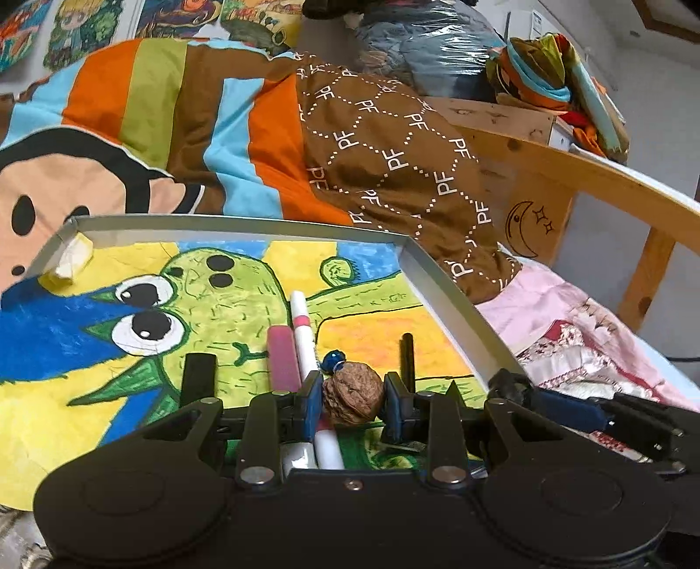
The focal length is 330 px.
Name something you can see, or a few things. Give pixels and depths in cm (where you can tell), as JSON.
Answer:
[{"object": "blue bead", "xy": [333, 360]}, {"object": "walnut", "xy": [353, 393], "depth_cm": 13.7}, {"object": "metal tray", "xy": [442, 285], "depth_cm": 29.8}]

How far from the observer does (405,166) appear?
1.309 ft

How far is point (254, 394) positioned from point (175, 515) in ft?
0.479

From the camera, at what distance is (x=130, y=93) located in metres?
0.278

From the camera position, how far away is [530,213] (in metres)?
0.503

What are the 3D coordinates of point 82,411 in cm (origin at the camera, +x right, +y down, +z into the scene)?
(-15.1, 6.0, 12.8)

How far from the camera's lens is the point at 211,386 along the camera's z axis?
163mm

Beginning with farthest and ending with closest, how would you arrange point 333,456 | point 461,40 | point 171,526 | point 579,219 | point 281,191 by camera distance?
point 461,40 > point 579,219 > point 281,191 > point 333,456 > point 171,526

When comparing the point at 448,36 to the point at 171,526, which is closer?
the point at 171,526

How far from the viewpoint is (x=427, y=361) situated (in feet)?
0.799

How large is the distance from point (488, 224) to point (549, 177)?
169 millimetres

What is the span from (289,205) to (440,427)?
30.6cm

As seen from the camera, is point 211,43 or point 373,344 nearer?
point 373,344

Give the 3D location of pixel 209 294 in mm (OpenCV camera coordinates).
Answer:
(-114, -7, 241)

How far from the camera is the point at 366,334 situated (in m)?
0.254

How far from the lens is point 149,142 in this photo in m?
0.321

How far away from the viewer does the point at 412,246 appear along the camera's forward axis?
0.340 metres

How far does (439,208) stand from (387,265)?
143 millimetres
